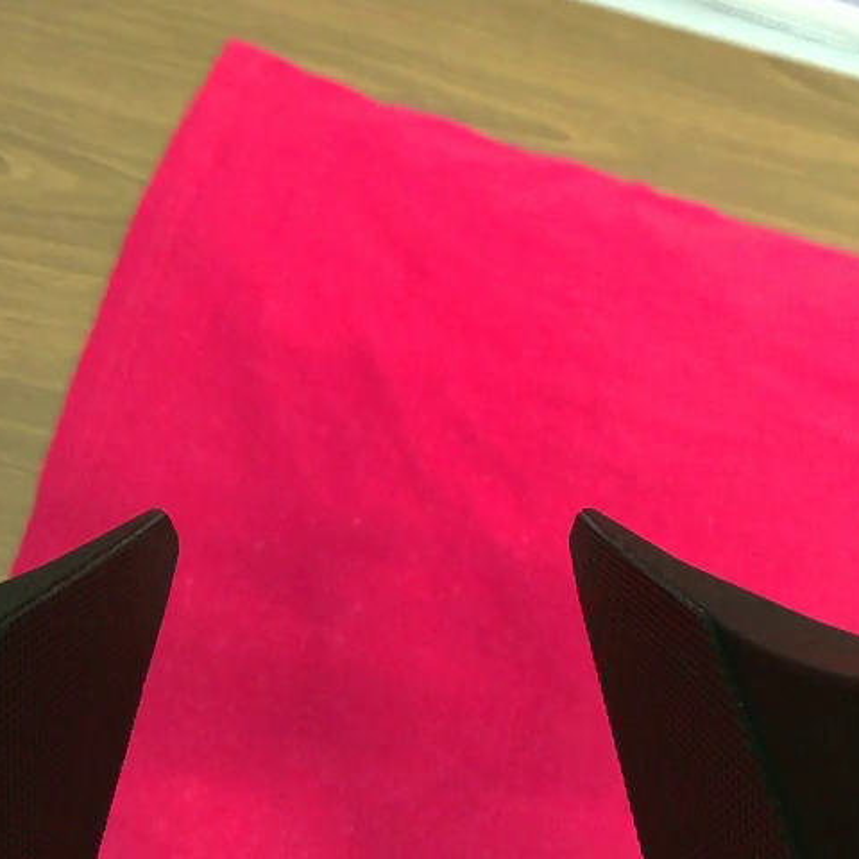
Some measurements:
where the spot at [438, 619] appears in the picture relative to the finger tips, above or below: below
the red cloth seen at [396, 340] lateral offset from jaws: right 6 mm
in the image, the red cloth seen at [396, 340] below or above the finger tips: above
